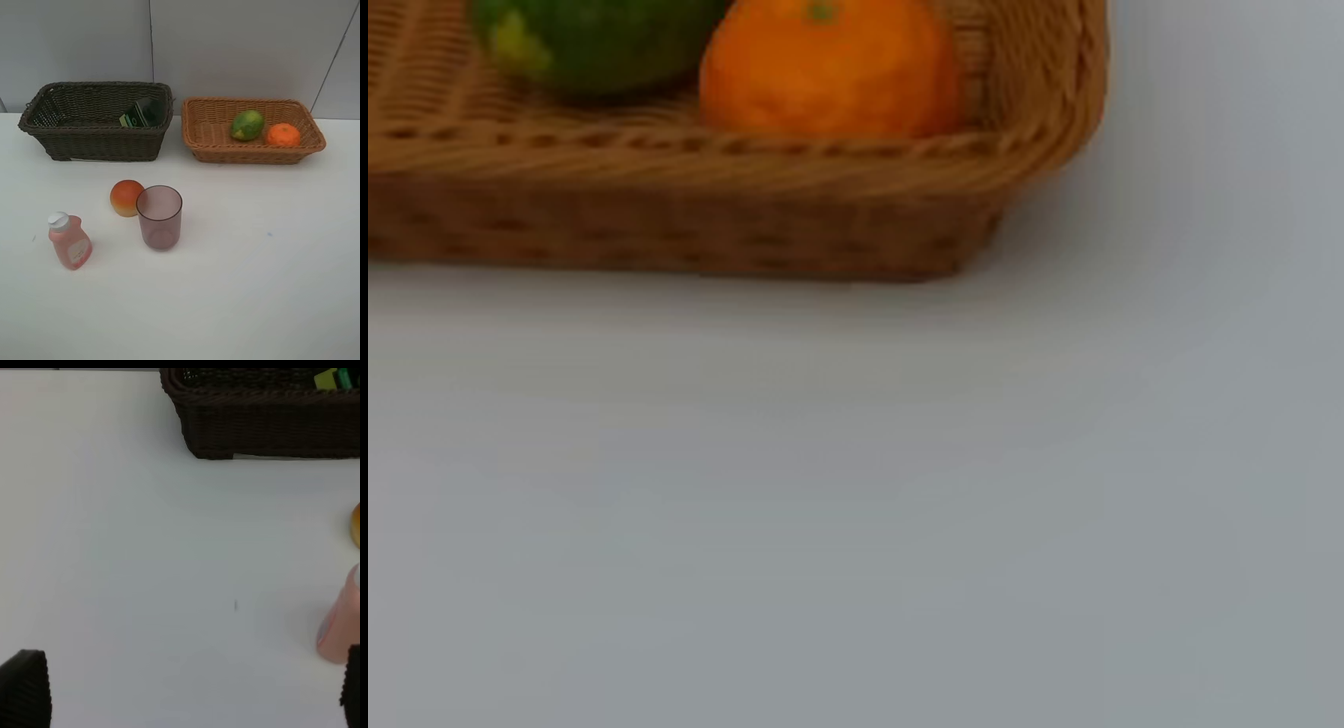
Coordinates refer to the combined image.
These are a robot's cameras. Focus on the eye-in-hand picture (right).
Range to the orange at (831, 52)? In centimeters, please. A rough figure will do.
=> 53 centimeters
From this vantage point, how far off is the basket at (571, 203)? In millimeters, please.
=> 526 millimeters
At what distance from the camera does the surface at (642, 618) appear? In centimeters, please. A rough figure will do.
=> 47 centimeters
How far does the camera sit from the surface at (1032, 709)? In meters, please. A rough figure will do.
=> 0.45 meters
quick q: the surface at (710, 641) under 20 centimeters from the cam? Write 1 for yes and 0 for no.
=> 0
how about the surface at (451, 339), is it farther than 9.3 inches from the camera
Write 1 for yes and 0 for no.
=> 1
